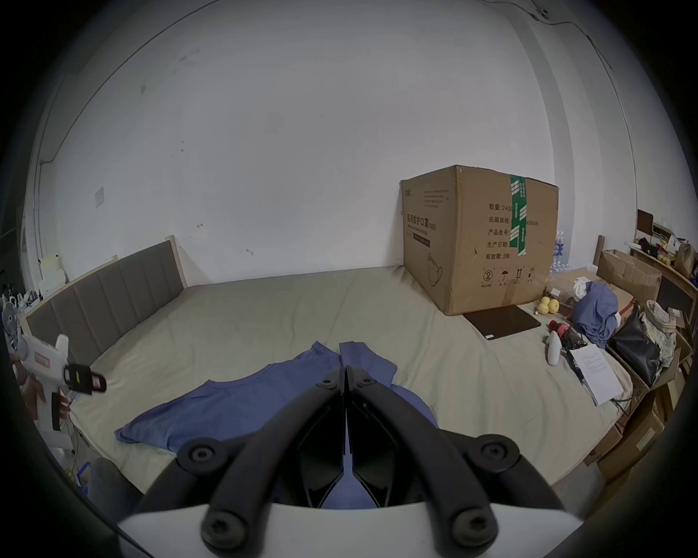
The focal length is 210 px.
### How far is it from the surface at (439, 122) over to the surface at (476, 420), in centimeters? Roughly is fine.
The surface at (439, 122) and the surface at (476, 420) sit about 138 centimeters from each other.

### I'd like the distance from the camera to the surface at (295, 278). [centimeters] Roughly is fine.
As far as I can tell, the surface at (295, 278) is 114 centimeters from the camera.

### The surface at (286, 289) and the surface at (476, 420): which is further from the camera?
Given the surface at (286, 289) and the surface at (476, 420), the farther one from the lens is the surface at (286, 289).

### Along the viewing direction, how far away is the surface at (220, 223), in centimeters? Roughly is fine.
From the viewpoint of this photo, the surface at (220, 223) is 109 centimeters away.

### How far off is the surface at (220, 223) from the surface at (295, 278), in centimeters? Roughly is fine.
Between the surface at (295, 278) and the surface at (220, 223), the distance is 60 centimeters.

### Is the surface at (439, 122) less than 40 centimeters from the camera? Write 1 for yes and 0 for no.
0

